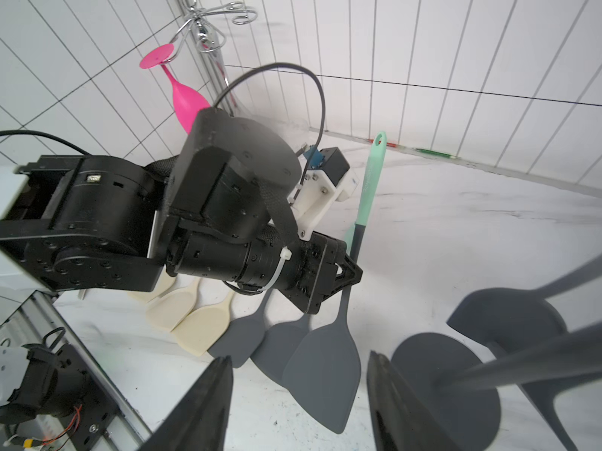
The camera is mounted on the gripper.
**Compute the depth of the surface at (x=349, y=428) in camera coordinates.
[A] 74.3cm
[B] 35.7cm**
[B]

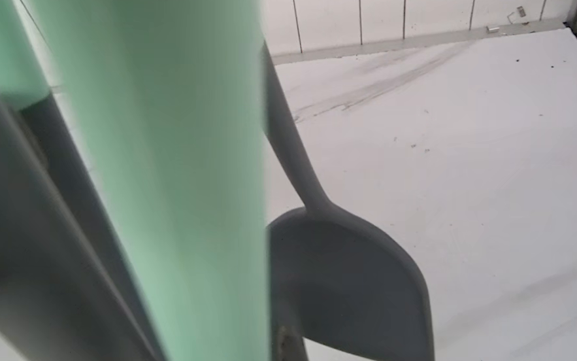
**Compute the depth of the surface at (x=490, y=125) in camera coordinates.
[A] 44.5cm
[B] 63.9cm
[C] 31.0cm
[D] 91.8cm**
[A]

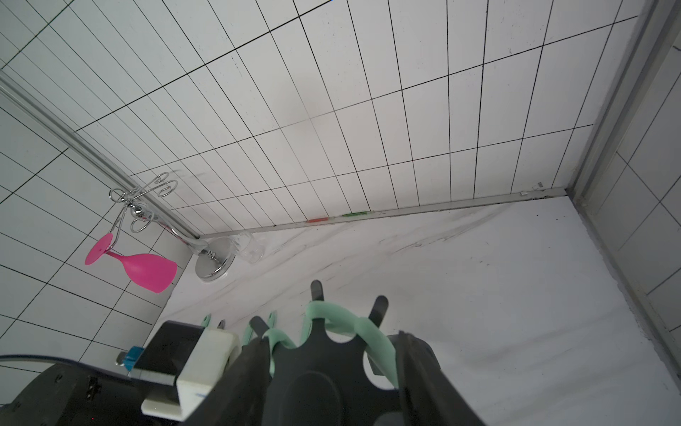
**Compute the depth of the surface at (x=205, y=27) in camera coordinates.
[A] 28.4cm
[B] 60.7cm
[C] 41.5cm
[D] 19.4cm**
[C]

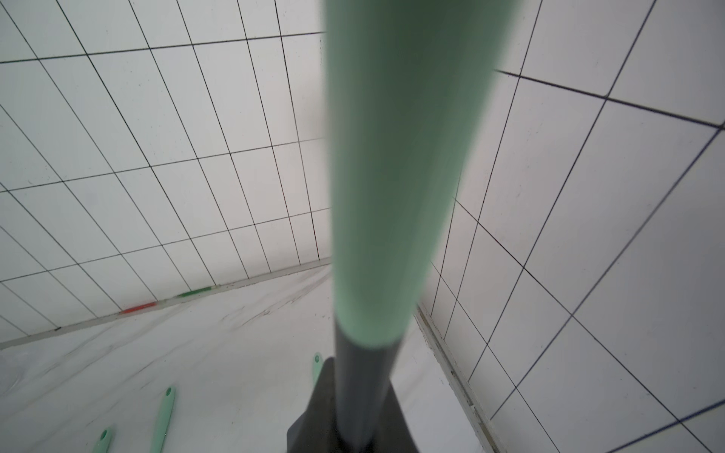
**Compute the depth of the surface at (x=302, y=151) in camera coordinates.
[A] 51.0cm
[B] 79.2cm
[C] 123.0cm
[D] 191.0cm**
[A]

